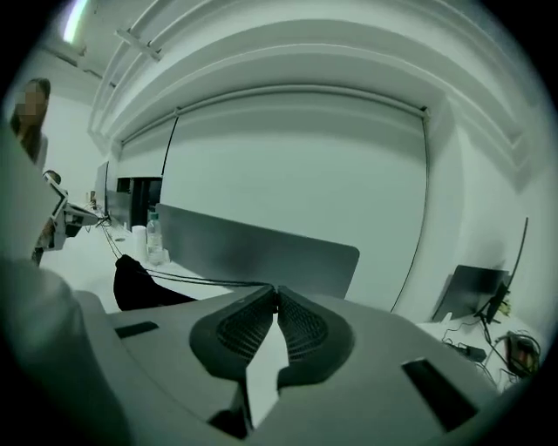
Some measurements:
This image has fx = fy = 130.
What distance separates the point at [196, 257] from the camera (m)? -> ~0.431 m
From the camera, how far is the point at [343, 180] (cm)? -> ~53.0 cm
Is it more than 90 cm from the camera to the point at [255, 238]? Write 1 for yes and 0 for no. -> 0
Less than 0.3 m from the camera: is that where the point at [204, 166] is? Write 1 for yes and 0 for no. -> 0
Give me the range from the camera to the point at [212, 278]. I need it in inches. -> ~16.7 in
